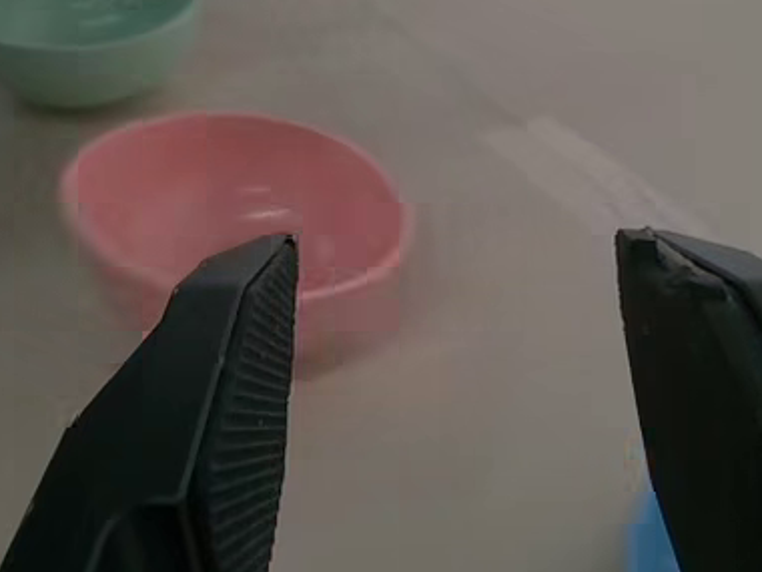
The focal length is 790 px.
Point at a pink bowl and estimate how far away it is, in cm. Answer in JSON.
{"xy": [165, 191], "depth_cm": 32.8}
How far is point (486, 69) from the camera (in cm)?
51.0
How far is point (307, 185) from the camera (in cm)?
35.1
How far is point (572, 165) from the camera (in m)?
0.433
